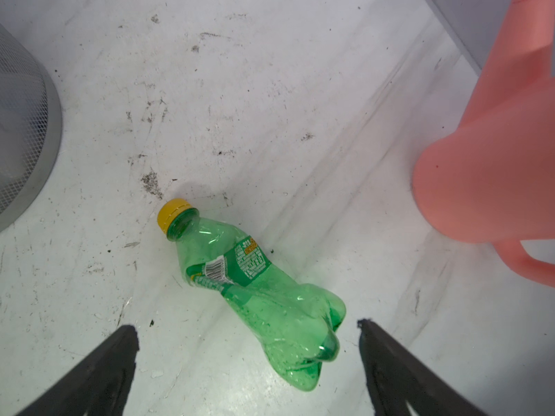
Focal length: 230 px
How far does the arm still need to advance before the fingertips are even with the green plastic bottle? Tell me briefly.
Approximately 0.032m.
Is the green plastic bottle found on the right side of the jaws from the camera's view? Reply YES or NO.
YES
